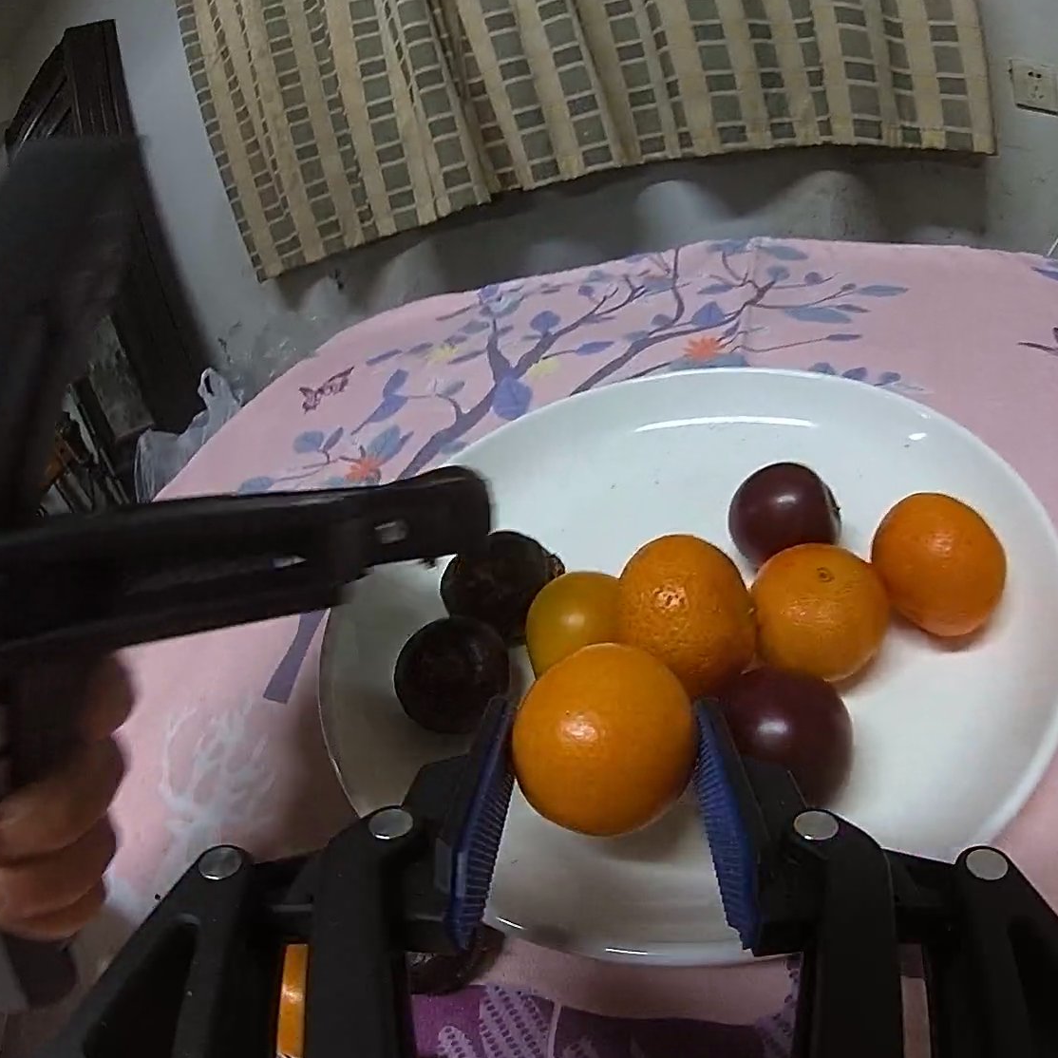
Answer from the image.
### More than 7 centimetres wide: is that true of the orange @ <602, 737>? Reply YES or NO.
NO

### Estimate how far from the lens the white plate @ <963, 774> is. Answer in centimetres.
12.5 centimetres

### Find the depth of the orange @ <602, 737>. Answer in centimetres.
10.1 centimetres

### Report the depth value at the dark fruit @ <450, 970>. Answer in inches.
4.7 inches

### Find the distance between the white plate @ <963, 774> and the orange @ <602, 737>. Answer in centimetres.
9.9 centimetres

